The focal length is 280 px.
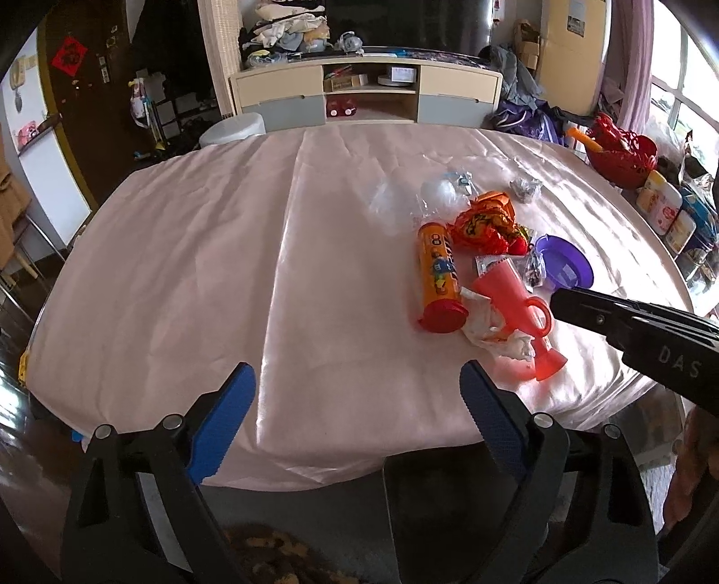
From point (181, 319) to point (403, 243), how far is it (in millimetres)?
212

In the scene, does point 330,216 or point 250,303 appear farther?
point 330,216

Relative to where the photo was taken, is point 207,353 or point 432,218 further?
point 432,218

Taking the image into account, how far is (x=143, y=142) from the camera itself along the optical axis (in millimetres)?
1403

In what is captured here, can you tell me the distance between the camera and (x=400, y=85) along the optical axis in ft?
3.969

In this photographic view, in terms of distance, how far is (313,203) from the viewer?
0.961ft

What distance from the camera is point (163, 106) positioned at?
125.6cm

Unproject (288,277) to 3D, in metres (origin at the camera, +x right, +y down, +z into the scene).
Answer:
(-0.061, -0.010, 0.228)

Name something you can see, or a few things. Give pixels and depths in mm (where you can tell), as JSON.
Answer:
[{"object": "purple bowl", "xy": [566, 267], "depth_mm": 234}, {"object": "dark chair", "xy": [450, 517], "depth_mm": 216}, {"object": "foil ball", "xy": [525, 189], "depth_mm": 288}, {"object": "pink plastic funnel-cup", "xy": [517, 310], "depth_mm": 164}, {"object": "red basket", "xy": [623, 155]}, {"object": "TV cabinet", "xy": [369, 95]}]

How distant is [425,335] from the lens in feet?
0.635

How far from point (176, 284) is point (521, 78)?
1936 millimetres

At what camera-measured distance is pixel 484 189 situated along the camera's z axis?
318 millimetres

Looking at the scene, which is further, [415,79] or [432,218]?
[415,79]

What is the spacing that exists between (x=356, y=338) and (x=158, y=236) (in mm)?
282

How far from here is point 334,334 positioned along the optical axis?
7.66 inches

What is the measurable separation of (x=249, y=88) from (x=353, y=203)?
4.452ft

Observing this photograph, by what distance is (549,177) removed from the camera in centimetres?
35.6

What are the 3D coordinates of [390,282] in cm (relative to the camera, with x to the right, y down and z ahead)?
(2.5, -0.5, 22.4)
